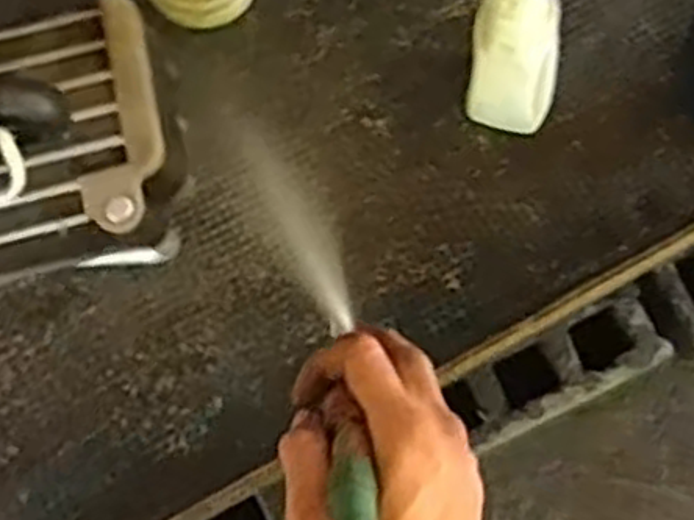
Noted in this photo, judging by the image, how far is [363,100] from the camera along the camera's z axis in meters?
0.790

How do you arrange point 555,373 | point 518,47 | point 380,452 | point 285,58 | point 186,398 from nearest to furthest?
point 380,452, point 518,47, point 186,398, point 285,58, point 555,373

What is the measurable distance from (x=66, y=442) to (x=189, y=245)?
15.6cm

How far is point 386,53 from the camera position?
799 millimetres

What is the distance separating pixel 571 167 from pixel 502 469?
737 mm

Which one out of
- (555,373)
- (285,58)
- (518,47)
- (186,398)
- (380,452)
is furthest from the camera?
(555,373)

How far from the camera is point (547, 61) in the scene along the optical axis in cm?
69.7

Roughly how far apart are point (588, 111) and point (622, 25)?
78 millimetres

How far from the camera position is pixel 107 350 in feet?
2.430

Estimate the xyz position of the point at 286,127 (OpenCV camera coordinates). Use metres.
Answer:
(-0.046, -0.102, 0.789)

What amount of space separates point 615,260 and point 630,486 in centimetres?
81.0

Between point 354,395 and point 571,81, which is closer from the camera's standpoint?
point 354,395

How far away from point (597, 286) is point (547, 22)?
0.178 m

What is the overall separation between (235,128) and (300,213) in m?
0.133

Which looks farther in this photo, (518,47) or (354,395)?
(518,47)

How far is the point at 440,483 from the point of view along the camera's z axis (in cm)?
46.2

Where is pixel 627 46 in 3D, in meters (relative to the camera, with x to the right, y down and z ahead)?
(0.216, -0.165, 0.767)

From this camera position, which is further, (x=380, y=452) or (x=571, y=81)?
(x=571, y=81)

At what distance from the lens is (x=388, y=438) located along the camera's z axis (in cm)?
46.6

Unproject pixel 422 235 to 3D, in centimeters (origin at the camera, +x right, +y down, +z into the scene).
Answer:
(5.5, -1.8, 74.7)

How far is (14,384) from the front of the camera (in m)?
0.742

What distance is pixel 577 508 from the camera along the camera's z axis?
1387 mm

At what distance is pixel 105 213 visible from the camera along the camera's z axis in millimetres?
626
